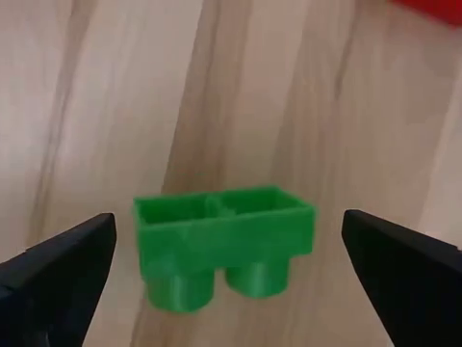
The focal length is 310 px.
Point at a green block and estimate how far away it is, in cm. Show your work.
Pixel: (238, 230)
Opposite edges: (140, 257), (312, 241)
Size in pixels = sqrt((312 - 140)^2 + (257 - 241)^2) = 173 px
Actual size ≈ 6.1 cm
Depth = focal length * actual size / size in pixels = 310 * 6.1 / 173 = 10.9 cm
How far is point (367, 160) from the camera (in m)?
0.152
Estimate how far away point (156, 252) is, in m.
0.100
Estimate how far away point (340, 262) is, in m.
0.155
